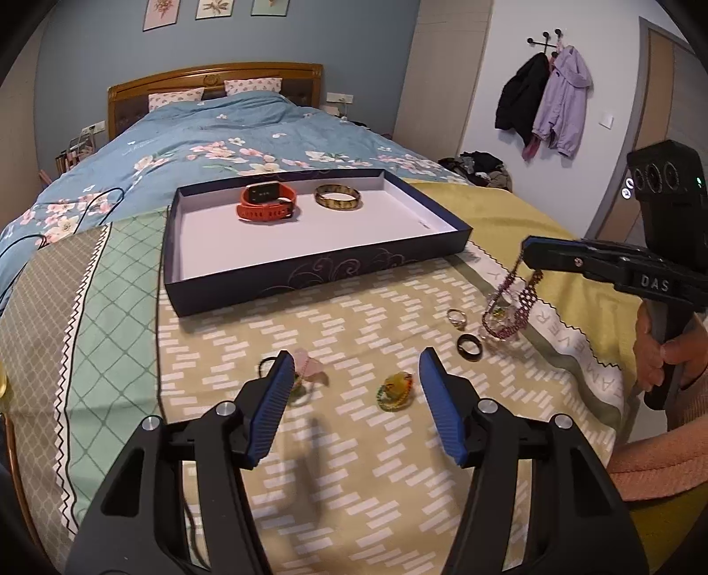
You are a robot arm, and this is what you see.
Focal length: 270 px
<question>Any idea how wide the yellow-green trinket @ column 395, row 389 is in cm?</question>
<answer>2.1cm</answer>
<question>What distance separates the yellow-green trinket @ column 395, row 389 from the camera in cm?</question>
<answer>14.9cm</answer>
<question>What's the distance from my viewpoint to the patterned cloth @ column 354, row 465 in cm?</question>
<answer>11.9cm</answer>
